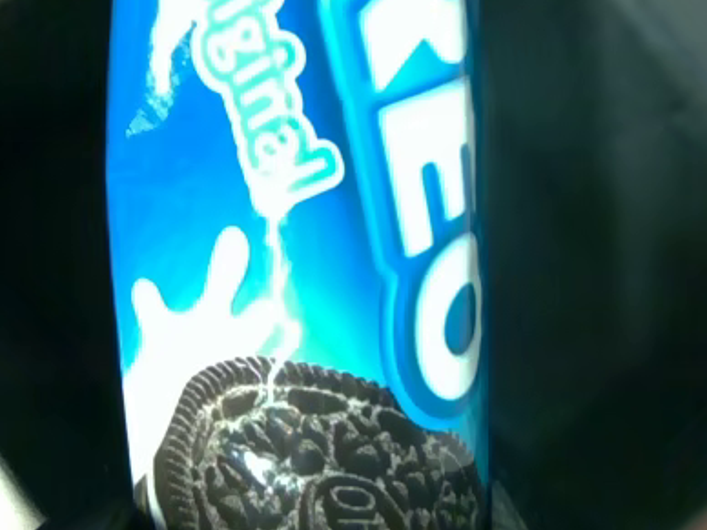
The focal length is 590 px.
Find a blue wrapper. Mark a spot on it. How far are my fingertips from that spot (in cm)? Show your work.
Where the fingertips would meet: at (306, 467), depth ≈ 9.5 cm
Blue wrapper: at (290, 122), depth ≈ 5.9 cm
Ahead = object depth - fingertip depth = 5.9 - 9.5 = -3.6 cm
Right of the fingertips ≈ -0.2 cm
Down from the fingertips ≈ -4.8 cm
Total distance = √(ahead² + right² + down²) = √((-3.6)² + (-0.2)² + (-4.8)²) = 6.0 cm
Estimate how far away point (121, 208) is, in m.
0.067
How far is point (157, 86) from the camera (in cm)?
6.3
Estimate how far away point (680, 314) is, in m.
0.204
